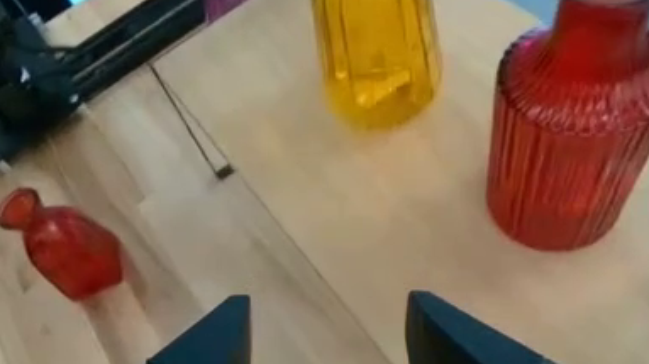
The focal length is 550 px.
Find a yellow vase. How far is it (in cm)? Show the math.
Position in the image: (378, 46)
Edge pixels: (315, 27), (431, 11)
Apparent span = sqrt((431 - 315)^2 + (27 - 11)^2) = 117 px
Actual span: about 5.7 cm
Distance = focal length * actual span / apparent span = 550 * 5.7 / 117 = 26.8 cm
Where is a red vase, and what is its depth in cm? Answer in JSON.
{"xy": [590, 71], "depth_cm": 17.8}
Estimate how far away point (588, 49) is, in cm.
17.2
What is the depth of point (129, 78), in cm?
62.7
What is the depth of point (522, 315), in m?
0.242
